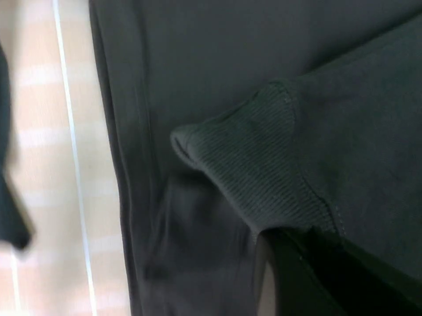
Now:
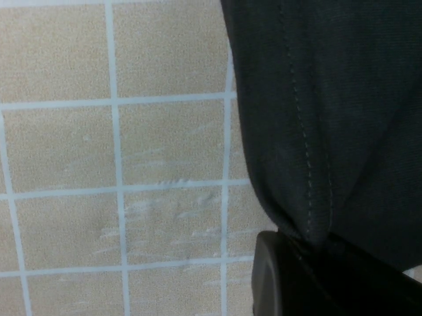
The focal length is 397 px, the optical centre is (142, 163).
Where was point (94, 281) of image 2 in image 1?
out of view
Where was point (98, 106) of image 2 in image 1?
out of view
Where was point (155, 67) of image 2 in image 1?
out of view
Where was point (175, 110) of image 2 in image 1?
out of view
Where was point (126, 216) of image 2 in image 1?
out of view
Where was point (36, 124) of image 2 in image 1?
out of view
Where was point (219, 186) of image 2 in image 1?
out of view
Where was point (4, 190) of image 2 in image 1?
out of view
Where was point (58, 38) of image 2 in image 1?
out of view
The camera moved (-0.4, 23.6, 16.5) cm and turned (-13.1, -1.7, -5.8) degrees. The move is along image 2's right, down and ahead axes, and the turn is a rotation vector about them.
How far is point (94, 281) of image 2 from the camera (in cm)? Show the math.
Match in image 1: out of view, so can't triangulate
Depth: about 19.1 cm
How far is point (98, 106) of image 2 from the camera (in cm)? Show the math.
Match in image 1: out of view, so can't triangulate
Depth: about 16.5 cm
